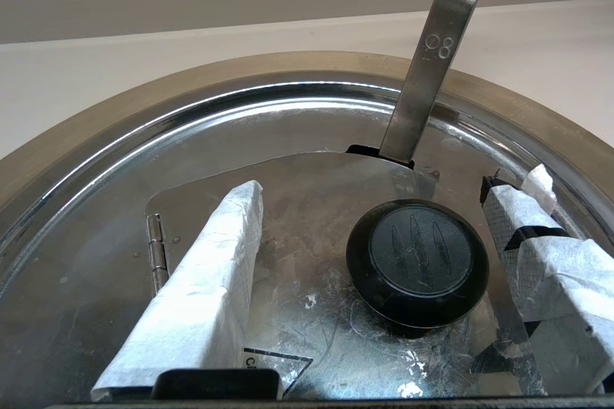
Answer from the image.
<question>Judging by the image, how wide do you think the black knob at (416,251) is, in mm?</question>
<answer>Best guess: 42 mm.</answer>
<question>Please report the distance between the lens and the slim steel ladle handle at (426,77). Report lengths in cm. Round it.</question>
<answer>The camera is 14 cm from the slim steel ladle handle at (426,77).</answer>
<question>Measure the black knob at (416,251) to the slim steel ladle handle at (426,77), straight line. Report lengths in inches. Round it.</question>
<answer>Roughly 3 in.</answer>
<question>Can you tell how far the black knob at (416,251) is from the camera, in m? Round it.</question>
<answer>It's 0.11 m away.</answer>
